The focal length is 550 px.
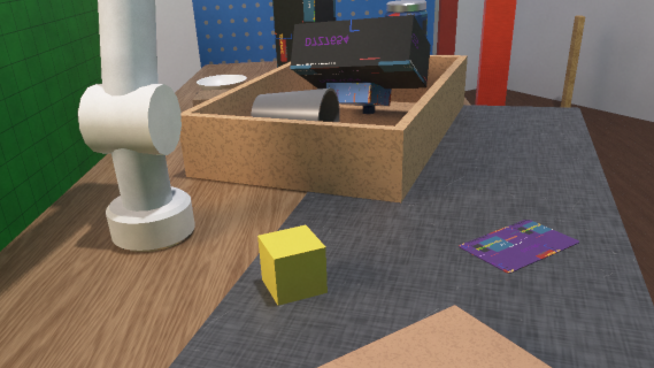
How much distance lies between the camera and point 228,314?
39.0cm

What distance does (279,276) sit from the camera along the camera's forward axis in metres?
0.39

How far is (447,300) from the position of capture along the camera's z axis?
0.40 metres

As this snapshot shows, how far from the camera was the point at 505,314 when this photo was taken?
38.2 cm

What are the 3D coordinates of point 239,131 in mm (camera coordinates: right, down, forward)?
(-95, -56, 596)

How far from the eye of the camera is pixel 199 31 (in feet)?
4.27

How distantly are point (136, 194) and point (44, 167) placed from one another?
0.58 m

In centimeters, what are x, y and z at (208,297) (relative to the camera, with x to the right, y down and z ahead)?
(-9.2, 8.8, 41.4)

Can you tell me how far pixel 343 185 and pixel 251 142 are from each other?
0.366ft

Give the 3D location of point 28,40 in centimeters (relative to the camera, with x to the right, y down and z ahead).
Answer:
(-50.7, -24.2, 91.9)

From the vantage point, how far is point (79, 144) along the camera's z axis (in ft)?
3.56

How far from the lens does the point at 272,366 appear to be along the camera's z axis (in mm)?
338

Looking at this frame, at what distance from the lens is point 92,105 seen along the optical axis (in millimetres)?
449

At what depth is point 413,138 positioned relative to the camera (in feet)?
1.88
